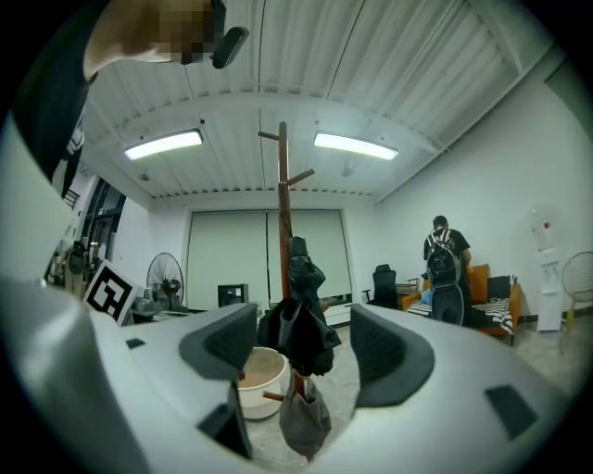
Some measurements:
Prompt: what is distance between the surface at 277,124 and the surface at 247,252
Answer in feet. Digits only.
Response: 7.6

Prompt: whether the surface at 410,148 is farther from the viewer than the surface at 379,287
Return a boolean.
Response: false

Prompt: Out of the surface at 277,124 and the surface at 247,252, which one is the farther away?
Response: surface at 247,252

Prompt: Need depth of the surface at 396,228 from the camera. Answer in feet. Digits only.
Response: 9.4

